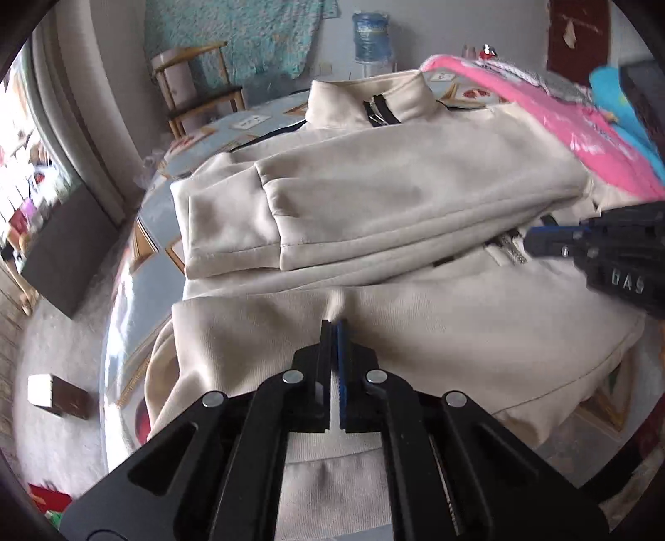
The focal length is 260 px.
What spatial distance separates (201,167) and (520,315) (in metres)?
0.34

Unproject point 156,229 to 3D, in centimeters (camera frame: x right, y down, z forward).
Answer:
(-19.1, -3.7, 22.5)

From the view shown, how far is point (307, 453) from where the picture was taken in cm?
9.0

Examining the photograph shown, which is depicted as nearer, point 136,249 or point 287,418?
point 287,418

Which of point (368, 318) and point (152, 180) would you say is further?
point (152, 180)

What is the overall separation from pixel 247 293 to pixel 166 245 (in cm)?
12.7

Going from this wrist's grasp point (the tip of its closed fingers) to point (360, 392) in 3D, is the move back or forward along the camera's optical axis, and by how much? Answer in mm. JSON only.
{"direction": "back", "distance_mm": 55}

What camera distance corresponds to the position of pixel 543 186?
0.17 meters

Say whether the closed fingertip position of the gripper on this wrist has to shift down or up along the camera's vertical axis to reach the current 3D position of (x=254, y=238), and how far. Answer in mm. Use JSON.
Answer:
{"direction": "up", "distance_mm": 52}

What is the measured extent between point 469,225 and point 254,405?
0.17m

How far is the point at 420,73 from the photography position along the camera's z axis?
10.95 inches

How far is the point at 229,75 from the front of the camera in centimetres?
133.7

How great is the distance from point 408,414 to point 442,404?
0.01 meters

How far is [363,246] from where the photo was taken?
0.16 meters

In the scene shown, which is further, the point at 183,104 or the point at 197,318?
the point at 183,104

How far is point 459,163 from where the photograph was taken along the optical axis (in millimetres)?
214

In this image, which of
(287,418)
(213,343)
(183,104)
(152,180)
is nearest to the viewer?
(287,418)

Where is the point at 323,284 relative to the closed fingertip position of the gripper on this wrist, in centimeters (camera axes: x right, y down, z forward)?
(-0.6, -2.3, 2.0)

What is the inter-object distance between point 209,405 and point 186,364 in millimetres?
65

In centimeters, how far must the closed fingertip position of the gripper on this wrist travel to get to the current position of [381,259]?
5.3

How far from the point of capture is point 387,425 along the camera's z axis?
0.191ft

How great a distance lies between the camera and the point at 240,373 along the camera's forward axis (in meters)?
0.11

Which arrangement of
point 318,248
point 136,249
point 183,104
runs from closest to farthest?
point 318,248
point 136,249
point 183,104

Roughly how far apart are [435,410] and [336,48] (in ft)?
6.80

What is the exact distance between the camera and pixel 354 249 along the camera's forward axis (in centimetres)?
15.8

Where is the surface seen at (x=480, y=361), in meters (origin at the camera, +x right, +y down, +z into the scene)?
(0.075, 0.049, 0.109)

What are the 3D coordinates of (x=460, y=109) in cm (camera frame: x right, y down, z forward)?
(21.1, -25.8, 33.0)
